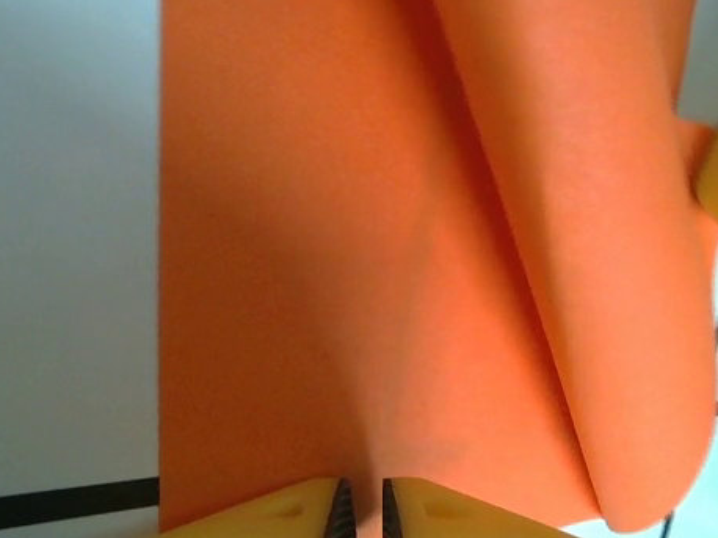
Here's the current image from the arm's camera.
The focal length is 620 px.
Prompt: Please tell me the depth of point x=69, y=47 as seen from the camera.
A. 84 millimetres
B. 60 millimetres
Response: B. 60 millimetres

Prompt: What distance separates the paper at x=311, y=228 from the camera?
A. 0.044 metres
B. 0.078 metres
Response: B. 0.078 metres

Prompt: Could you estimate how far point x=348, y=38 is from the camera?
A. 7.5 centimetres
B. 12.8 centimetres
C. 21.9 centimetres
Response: A. 7.5 centimetres

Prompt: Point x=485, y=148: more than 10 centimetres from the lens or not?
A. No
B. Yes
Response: A. No

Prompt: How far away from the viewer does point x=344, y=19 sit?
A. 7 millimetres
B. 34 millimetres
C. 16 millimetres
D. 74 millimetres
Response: D. 74 millimetres

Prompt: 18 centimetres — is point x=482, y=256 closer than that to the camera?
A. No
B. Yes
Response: B. Yes

